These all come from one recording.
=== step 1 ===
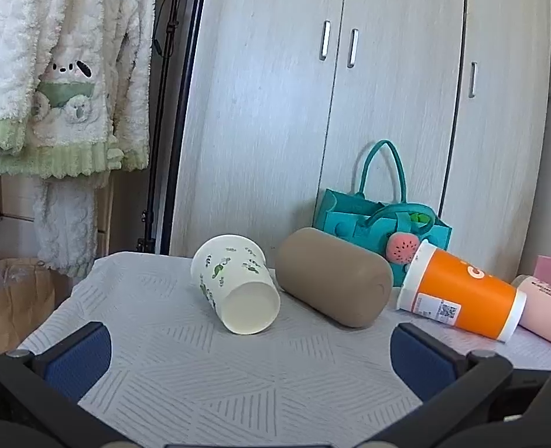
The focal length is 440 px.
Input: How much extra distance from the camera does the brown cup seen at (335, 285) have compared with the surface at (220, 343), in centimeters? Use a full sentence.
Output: From the viewpoint, the brown cup seen at (335, 285) is farther than the surface at (220, 343) by approximately 6.0 centimetres.
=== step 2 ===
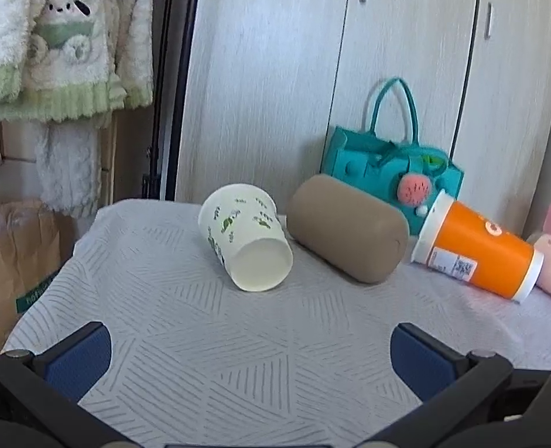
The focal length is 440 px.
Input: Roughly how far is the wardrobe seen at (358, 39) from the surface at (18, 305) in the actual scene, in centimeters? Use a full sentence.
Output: Going straight from the wardrobe seen at (358, 39) to the surface at (18, 305) covers 100.0 centimetres.
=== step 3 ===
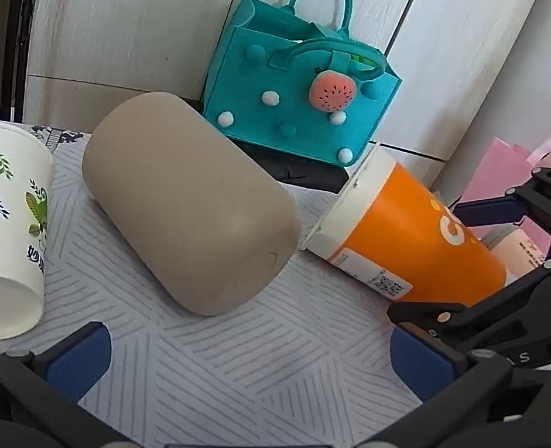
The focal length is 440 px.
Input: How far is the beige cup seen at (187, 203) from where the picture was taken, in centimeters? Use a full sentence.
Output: The camera is separated from the beige cup seen at (187, 203) by 18.7 centimetres.
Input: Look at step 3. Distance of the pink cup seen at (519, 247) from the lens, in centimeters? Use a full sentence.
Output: The camera depth at the pink cup seen at (519, 247) is 31.1 centimetres.
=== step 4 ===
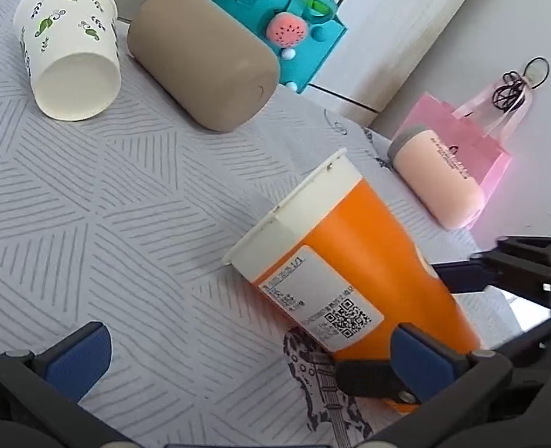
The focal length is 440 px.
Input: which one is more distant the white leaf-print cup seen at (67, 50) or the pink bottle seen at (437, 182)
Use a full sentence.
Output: Comparing the white leaf-print cup seen at (67, 50) with the pink bottle seen at (437, 182), the object at greater depth is the pink bottle.
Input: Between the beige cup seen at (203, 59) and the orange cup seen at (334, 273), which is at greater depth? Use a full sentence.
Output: Between the beige cup seen at (203, 59) and the orange cup seen at (334, 273), the object deeper in the scene is the beige cup.
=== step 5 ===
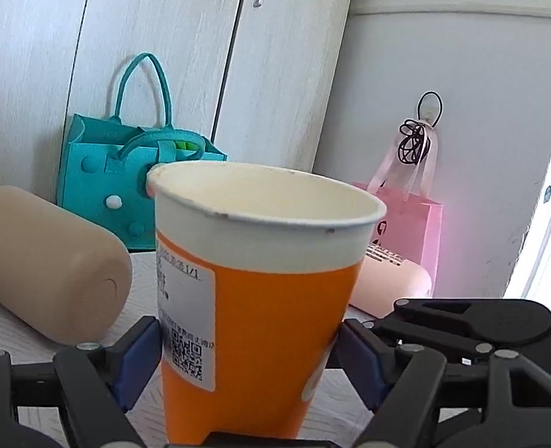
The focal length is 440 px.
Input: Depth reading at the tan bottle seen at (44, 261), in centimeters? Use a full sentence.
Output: In camera coordinates, the tan bottle seen at (44, 261) has a depth of 21.4 centimetres.
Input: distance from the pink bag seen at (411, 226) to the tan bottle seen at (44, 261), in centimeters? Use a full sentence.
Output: Going straight from the pink bag seen at (411, 226) to the tan bottle seen at (44, 261) covers 78.1 centimetres.
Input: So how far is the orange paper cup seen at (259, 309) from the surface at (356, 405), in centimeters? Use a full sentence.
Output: Measured point to point, the orange paper cup seen at (259, 309) and the surface at (356, 405) are 17.4 centimetres apart.
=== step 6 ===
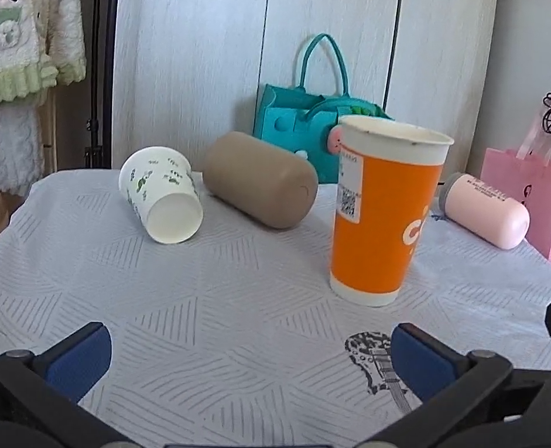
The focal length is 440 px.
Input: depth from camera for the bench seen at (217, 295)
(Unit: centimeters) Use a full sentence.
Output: The camera depth at the bench seen at (217, 295) is 31.9 centimetres.
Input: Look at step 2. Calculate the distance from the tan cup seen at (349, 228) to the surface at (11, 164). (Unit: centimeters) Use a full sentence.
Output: The Euclidean distance from the tan cup seen at (349, 228) to the surface at (11, 164) measures 107.0 centimetres.
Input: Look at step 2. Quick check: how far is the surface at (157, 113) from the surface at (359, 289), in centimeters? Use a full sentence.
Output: A straight line from the surface at (157, 113) to the surface at (359, 289) would be 87.0 centimetres long.
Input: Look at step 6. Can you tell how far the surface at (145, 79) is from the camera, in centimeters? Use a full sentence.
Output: The camera sees the surface at (145, 79) at a depth of 93.8 centimetres.
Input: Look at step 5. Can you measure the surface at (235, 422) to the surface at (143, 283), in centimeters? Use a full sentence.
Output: The actual distance between the surface at (235, 422) and the surface at (143, 283) is close to 22.3 centimetres.
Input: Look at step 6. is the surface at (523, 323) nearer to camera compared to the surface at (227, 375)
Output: no
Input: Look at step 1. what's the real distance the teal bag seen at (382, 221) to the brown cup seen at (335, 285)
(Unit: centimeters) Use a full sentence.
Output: The brown cup seen at (335, 285) lies at a distance from the teal bag seen at (382, 221) of about 51.1 centimetres.
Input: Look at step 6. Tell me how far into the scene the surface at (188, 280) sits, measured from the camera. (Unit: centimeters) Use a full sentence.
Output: The camera depth at the surface at (188, 280) is 33.1 centimetres.
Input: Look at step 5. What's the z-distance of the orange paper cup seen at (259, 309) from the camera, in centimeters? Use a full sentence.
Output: The image puts the orange paper cup seen at (259, 309) at a depth of 12.0 centimetres.
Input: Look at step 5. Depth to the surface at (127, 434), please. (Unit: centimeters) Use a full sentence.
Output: The distance from the camera to the surface at (127, 434) is 6.4 centimetres.
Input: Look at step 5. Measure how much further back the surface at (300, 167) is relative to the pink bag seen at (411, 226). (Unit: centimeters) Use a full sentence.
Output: Behind the pink bag seen at (411, 226), at a greater camera distance, sits the surface at (300, 167), by 34.2 centimetres.
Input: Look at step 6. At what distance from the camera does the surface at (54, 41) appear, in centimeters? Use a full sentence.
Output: The distance from the camera to the surface at (54, 41) is 78.6 centimetres.
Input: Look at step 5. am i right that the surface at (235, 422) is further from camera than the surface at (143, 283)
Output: no
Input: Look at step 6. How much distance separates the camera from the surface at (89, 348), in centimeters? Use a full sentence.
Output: In camera coordinates, the surface at (89, 348) has a depth of 11.8 centimetres.
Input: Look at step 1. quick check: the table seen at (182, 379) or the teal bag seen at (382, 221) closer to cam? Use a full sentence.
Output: Comparing the table seen at (182, 379) with the teal bag seen at (382, 221), the nearer to the camera is the table.
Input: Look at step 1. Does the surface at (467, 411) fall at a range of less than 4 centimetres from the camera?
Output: no
